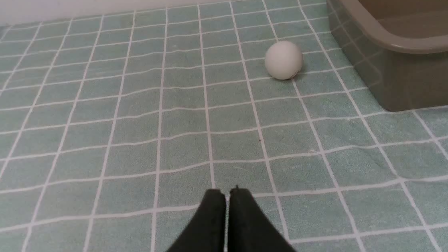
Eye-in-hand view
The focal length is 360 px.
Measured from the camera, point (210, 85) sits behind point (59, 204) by 105mm.
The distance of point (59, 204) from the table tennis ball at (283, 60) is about 244mm.
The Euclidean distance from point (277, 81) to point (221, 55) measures 81mm.
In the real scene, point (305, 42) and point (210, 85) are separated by 137mm, point to point.
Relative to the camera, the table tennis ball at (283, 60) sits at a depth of 368mm.
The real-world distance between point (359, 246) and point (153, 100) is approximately 233mm.
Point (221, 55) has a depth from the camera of 429mm.
